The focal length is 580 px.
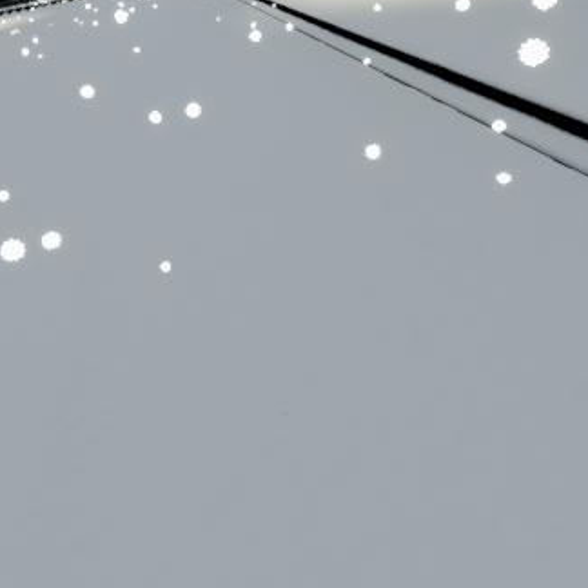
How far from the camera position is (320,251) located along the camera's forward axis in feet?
15.6

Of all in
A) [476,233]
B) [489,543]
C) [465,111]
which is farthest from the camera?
[465,111]

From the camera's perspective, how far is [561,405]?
10.5 ft

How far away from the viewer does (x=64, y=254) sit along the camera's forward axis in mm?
5418

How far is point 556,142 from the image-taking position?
558 cm

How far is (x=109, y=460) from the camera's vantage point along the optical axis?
333 cm

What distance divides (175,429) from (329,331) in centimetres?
115

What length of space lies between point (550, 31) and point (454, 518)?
8117 millimetres

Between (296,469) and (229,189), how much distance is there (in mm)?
3629

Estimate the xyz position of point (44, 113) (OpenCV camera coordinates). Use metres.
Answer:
(-4.80, -3.46, 10.46)

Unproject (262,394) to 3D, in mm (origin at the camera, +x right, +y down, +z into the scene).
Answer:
(-195, 557, 3558)

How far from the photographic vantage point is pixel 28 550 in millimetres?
2976

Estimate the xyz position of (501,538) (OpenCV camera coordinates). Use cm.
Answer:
(85, 97, 270)

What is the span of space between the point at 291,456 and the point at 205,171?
166 inches

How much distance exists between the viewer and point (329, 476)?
3.07 metres

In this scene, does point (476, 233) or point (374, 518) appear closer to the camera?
point (374, 518)

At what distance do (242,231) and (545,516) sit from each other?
328 cm

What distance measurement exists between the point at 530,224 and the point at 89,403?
3450 millimetres

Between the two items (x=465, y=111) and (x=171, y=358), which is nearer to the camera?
(x=171, y=358)

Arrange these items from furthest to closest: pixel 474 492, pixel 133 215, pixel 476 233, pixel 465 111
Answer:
pixel 465 111
pixel 133 215
pixel 476 233
pixel 474 492

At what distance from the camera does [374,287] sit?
4240 mm

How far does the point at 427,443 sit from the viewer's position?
3136mm

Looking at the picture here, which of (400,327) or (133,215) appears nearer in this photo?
(400,327)
